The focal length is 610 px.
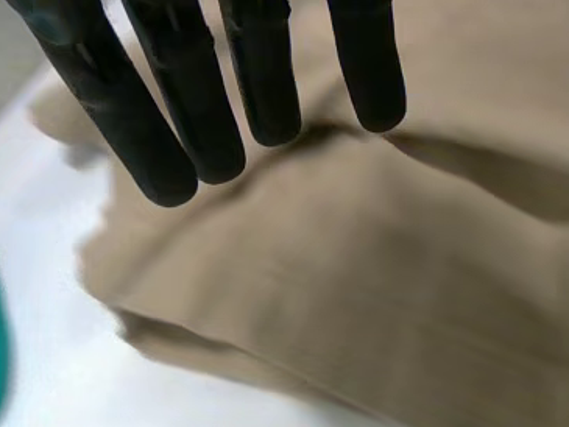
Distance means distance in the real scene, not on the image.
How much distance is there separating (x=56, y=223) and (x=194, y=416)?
0.259m

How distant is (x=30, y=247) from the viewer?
1.502 feet

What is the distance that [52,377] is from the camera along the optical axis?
327 mm

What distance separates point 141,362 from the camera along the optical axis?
291 millimetres

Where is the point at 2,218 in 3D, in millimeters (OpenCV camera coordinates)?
(-226, 6, 525)

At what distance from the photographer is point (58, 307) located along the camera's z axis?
37.4 cm

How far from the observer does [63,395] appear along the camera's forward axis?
1.020 feet

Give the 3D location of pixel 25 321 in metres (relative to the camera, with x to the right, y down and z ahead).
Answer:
(-0.152, 0.065, 0.377)

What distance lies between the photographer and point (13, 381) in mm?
341

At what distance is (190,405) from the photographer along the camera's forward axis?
25.1cm

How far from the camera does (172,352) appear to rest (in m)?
0.279

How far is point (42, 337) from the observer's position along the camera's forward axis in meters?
0.359

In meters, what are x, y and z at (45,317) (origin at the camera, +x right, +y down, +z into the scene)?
(-0.139, 0.062, 0.374)

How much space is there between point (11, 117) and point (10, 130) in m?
0.023

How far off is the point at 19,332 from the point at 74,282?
41mm

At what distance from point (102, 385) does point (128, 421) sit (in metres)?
0.035
